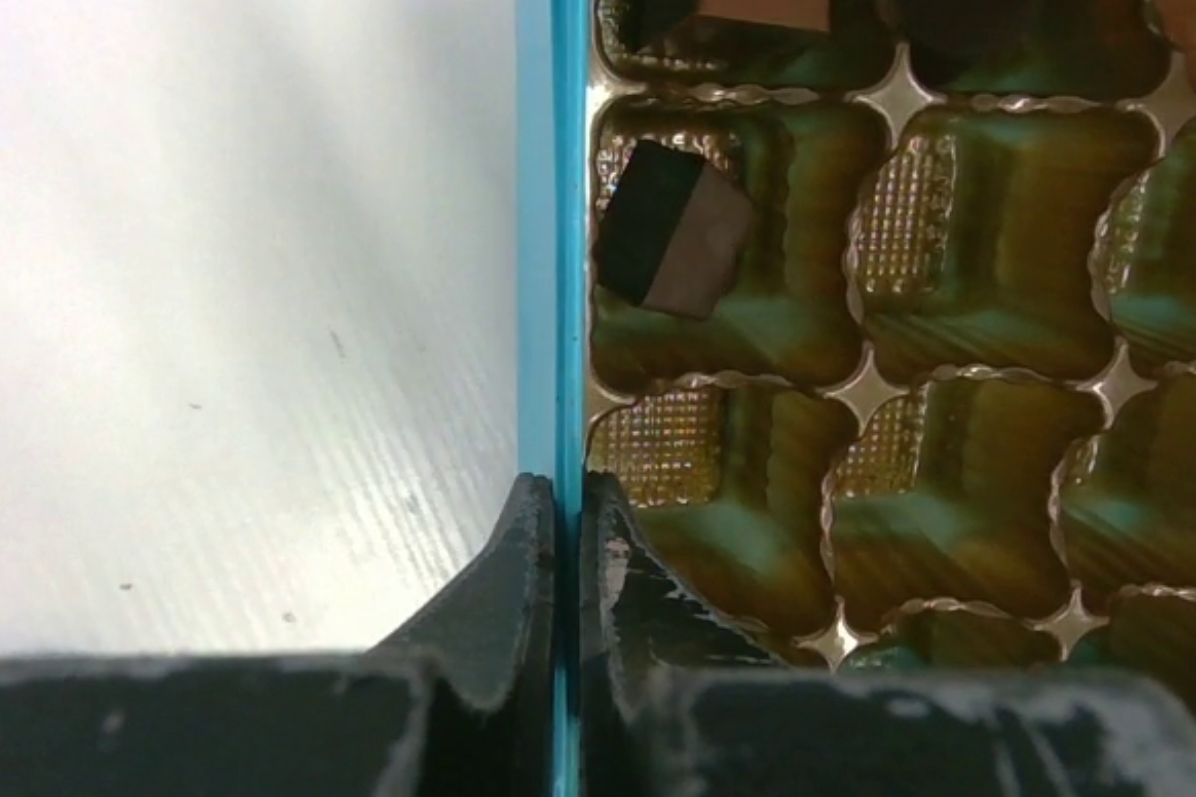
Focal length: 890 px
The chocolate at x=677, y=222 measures 1.2 in across.
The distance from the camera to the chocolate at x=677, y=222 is 7.0 in.
